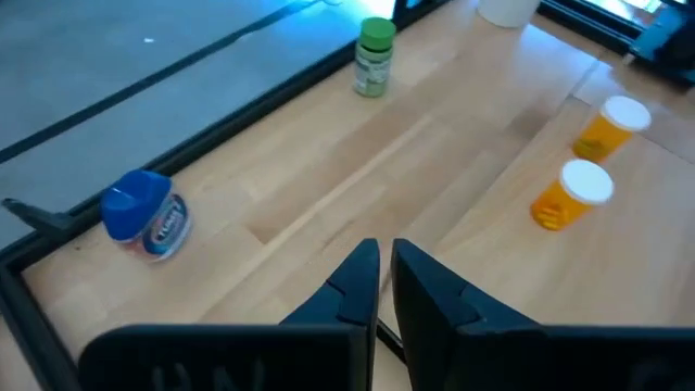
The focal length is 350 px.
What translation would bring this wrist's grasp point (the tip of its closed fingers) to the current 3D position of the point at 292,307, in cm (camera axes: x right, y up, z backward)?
(-6.8, -8.9, -23.7)

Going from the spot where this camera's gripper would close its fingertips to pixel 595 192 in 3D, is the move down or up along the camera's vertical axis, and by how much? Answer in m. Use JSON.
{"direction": "up", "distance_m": 0.024}

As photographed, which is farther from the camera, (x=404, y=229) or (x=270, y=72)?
(x=270, y=72)

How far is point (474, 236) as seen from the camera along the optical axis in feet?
1.16

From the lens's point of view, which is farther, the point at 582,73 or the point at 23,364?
the point at 582,73

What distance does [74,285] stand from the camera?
13.51 inches

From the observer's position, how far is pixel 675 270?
344 millimetres

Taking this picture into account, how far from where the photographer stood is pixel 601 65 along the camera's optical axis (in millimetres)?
584

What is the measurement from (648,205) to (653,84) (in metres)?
0.31

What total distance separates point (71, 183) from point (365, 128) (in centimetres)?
137.8

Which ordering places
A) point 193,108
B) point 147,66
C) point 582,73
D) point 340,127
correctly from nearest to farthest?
1. point 340,127
2. point 582,73
3. point 193,108
4. point 147,66

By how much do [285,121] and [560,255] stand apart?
36.0cm

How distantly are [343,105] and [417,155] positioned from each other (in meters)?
0.13

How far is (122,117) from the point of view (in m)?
1.50

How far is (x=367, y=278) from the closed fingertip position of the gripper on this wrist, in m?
0.03

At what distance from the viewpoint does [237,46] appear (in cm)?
178.6

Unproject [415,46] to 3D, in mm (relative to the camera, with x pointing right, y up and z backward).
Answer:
(106, 252, -578)

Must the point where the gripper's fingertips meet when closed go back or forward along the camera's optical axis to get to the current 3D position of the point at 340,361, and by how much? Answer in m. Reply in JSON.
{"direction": "back", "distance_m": 0.075}

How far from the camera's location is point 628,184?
0.40 meters

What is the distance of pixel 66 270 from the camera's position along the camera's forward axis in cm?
35.0

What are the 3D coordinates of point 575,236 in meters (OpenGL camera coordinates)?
(0.230, -0.038, -0.358)

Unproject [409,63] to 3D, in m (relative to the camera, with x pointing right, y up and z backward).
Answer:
(0.093, 0.213, -0.554)

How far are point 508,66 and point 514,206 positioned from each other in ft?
1.00

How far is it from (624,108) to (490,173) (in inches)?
5.97

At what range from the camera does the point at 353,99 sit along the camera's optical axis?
502 millimetres

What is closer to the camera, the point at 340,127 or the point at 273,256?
the point at 273,256

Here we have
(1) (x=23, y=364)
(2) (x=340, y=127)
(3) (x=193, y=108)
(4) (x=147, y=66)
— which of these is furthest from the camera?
(4) (x=147, y=66)
